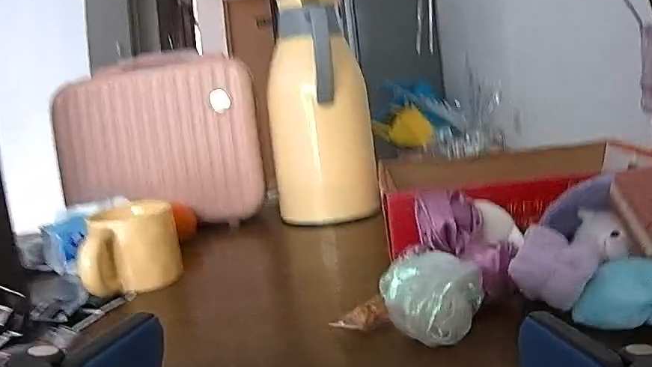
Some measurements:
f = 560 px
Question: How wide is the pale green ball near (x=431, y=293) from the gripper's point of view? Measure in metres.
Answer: approximately 0.067 m

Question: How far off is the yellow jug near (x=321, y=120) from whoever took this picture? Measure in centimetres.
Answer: approximately 72.3 cm

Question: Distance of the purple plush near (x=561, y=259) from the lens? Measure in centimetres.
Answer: approximately 34.4 cm

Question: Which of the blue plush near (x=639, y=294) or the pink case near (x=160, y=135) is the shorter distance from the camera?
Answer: the blue plush

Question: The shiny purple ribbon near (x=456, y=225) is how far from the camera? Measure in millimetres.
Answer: approximately 442 mm

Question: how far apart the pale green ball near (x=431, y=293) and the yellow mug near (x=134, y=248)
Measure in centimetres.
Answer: approximately 31.8 cm

